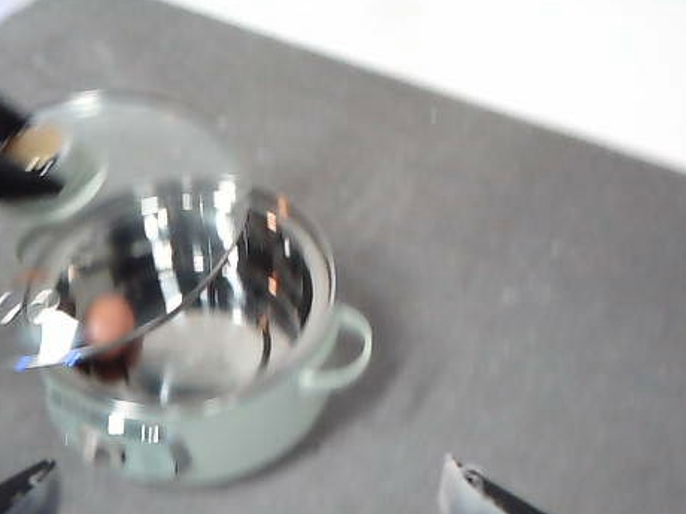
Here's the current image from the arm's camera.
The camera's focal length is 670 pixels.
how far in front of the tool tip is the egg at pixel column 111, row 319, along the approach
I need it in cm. 40.6 cm
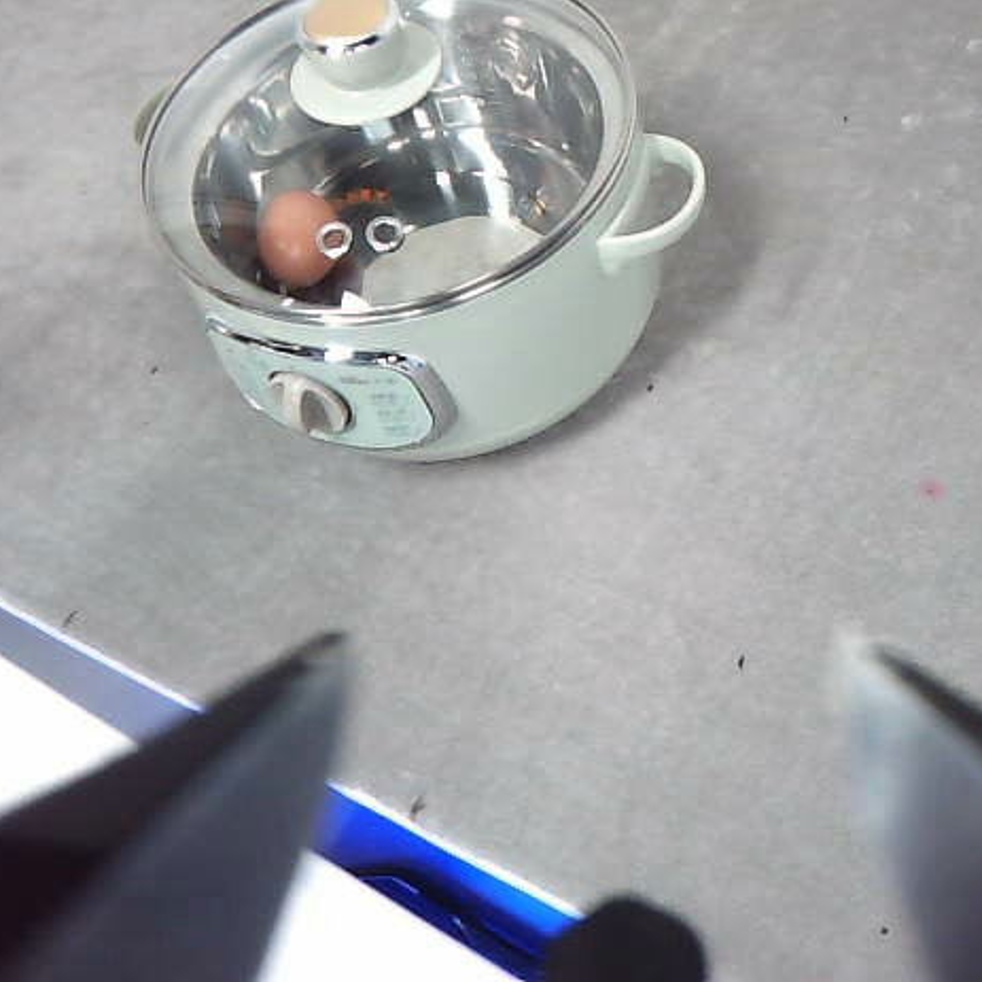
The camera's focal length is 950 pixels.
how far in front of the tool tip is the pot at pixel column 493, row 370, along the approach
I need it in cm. 32.3 cm
